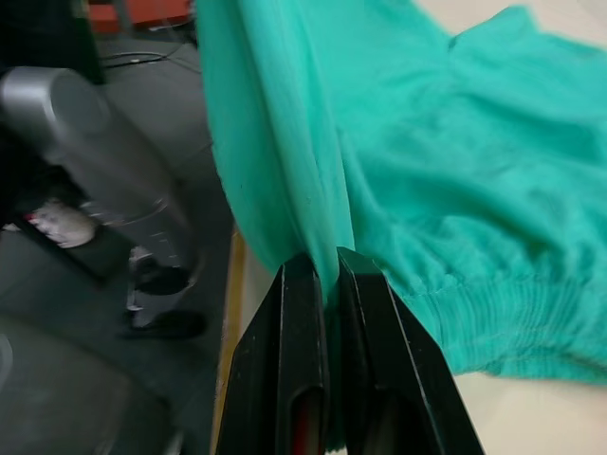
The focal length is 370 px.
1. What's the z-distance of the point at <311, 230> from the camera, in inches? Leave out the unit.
3.3
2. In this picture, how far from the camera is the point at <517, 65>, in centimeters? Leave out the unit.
28.7
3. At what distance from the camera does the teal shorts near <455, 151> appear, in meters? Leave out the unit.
0.196
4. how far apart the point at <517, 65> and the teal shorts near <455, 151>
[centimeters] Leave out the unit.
15.1
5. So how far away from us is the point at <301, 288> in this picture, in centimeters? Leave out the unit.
7.4
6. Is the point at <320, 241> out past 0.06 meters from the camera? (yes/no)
Yes.
